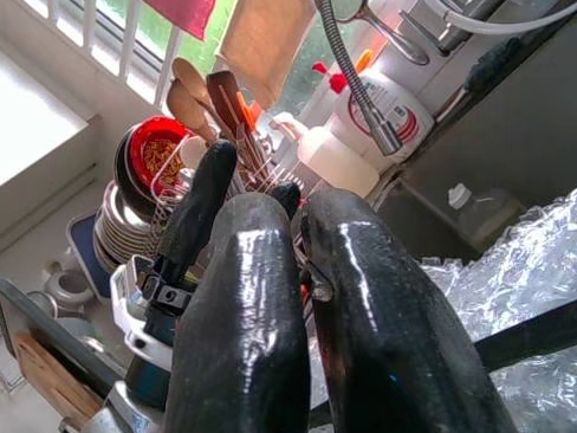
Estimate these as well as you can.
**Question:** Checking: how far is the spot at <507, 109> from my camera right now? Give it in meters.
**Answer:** 0.552

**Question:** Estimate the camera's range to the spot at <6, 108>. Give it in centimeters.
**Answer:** 100.1

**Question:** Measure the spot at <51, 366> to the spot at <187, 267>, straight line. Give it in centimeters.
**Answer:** 55.9

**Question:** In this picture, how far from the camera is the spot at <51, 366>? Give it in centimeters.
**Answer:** 67.9

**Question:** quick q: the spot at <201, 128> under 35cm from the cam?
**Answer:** no

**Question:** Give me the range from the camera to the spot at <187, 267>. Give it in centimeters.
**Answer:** 25.3

